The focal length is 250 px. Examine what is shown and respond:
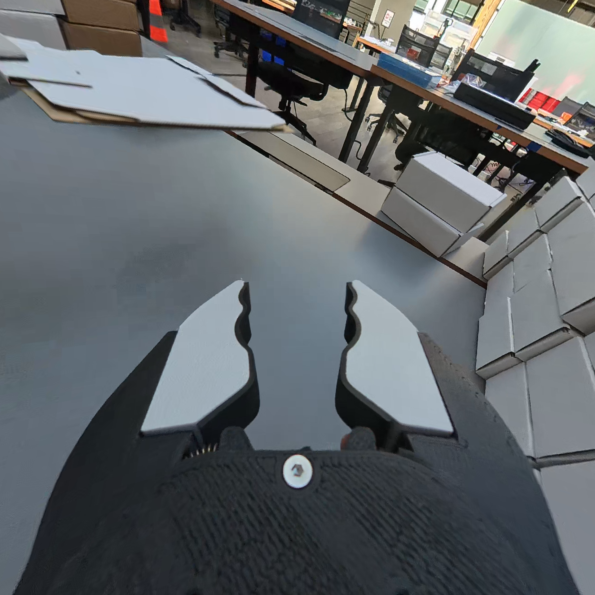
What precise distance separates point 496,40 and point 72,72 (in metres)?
7.796

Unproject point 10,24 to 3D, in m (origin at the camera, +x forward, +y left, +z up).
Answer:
(0.418, 0.480, 0.456)

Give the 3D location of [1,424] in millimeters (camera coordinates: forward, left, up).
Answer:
(169, 200, -86)

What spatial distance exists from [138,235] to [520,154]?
1.813 metres

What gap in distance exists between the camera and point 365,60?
1601 mm

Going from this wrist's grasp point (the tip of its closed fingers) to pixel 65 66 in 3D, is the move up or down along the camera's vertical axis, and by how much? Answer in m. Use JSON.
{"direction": "up", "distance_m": 0.182}

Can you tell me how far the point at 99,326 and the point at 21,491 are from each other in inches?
4.64

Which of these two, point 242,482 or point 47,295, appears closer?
point 242,482

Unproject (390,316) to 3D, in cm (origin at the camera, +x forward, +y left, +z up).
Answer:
(9.9, -3.7, -0.8)

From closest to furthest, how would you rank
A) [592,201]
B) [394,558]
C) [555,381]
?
[394,558] → [555,381] → [592,201]

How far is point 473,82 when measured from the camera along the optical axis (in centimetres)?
154.4

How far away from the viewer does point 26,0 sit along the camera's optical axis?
42.3 cm

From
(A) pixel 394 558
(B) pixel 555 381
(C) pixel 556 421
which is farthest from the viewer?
(B) pixel 555 381

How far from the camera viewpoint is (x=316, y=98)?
2181mm

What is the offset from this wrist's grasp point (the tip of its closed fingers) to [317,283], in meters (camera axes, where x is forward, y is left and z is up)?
(0.191, -0.026, 0.012)

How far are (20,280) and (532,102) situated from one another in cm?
744.1

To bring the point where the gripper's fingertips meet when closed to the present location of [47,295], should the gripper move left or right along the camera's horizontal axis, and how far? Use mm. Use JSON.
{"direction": "left", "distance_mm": 230}

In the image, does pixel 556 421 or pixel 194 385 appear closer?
pixel 194 385

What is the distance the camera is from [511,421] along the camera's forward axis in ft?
0.776

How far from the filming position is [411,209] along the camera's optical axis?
18.21 inches

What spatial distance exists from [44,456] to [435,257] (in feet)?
1.787

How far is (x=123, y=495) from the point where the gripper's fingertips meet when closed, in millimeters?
112

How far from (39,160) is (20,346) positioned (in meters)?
0.290

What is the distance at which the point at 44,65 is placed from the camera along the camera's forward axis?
19.5cm

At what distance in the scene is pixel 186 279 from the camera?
281 millimetres

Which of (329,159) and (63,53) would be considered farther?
(329,159)

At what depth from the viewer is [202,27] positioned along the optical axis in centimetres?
438.2
